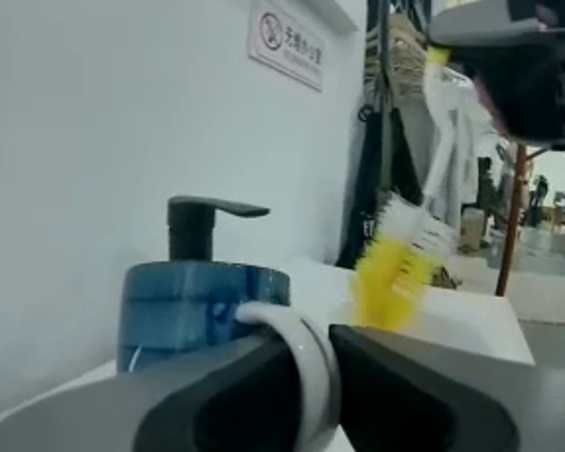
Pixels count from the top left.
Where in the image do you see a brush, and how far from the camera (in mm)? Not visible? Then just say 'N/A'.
<390, 278>, 201 mm
